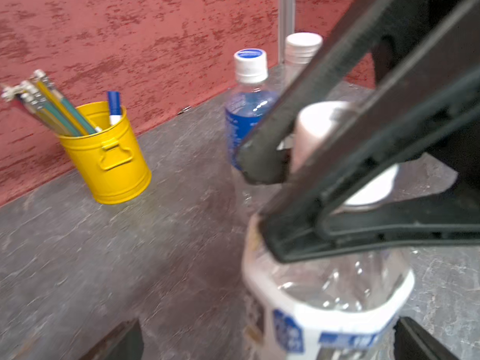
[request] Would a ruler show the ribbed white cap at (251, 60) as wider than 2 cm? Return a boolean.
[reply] true
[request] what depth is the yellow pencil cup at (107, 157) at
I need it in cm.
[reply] Close to 35.7 cm.
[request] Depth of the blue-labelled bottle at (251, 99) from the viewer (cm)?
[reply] Its depth is about 26.4 cm.
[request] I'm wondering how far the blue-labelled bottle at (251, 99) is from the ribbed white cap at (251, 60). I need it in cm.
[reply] Roughly 3.5 cm in a straight line.
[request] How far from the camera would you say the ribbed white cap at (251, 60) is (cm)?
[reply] Estimated at 24.2 cm.
